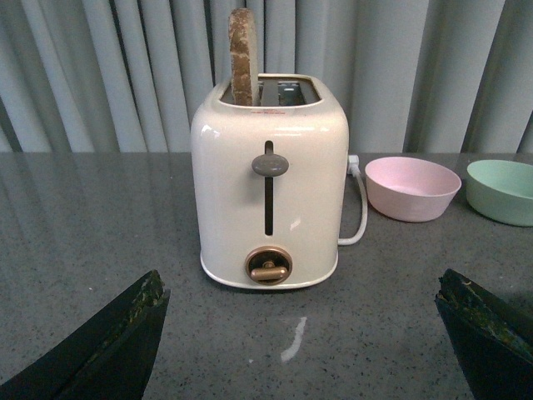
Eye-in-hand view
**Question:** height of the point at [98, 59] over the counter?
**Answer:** Its height is 16.2 centimetres.

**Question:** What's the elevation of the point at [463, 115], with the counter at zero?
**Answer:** Its height is 6.9 centimetres.

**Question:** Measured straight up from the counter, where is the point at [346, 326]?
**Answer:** It's 0.0 centimetres up.

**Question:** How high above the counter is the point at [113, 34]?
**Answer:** Its height is 19.8 centimetres.

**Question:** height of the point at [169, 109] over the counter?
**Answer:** It's 8.0 centimetres up.

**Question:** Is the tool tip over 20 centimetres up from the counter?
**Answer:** no

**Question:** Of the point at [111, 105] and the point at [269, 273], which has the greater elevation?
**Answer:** It's the point at [111, 105].

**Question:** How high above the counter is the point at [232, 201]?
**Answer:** It's 10.2 centimetres up.

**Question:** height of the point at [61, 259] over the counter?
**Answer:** Its height is 0.0 centimetres.

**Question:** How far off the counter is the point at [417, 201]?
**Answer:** Its height is 3.7 centimetres.

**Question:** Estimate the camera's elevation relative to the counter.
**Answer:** It's 22.5 centimetres up.

